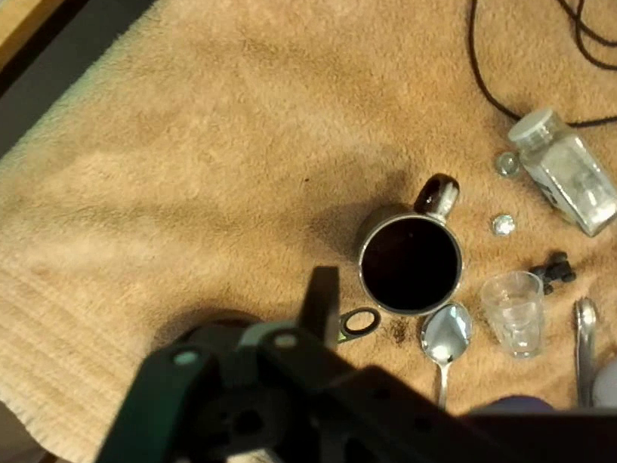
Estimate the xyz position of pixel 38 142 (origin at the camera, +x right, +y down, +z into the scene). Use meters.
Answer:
(-0.200, -0.067, 0.447)

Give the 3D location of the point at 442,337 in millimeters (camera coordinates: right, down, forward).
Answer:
(114, 90, 458)

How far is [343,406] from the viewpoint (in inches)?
3.47

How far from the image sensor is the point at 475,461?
72 mm

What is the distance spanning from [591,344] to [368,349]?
197 mm

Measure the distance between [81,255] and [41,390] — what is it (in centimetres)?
11.9

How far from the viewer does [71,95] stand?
0.44 meters

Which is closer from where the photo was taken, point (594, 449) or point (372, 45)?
point (594, 449)

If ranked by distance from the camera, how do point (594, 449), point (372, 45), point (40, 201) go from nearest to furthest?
point (594, 449)
point (372, 45)
point (40, 201)

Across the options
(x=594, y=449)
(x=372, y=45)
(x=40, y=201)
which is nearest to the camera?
(x=594, y=449)

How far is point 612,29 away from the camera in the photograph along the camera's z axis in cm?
40.6

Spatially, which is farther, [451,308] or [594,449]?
[451,308]

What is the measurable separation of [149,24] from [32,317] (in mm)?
245

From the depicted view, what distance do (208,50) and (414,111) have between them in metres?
0.16

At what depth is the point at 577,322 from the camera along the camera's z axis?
456 mm

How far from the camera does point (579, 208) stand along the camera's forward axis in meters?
0.41

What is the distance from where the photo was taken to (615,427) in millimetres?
87

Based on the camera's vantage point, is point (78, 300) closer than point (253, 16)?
No

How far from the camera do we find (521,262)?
45.4 centimetres

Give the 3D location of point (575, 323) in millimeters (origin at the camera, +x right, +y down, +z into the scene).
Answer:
(234, 81, 460)

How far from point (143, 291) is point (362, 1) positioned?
0.28 m

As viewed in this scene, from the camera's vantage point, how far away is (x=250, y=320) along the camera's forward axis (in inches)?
17.05

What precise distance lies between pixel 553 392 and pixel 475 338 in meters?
0.10
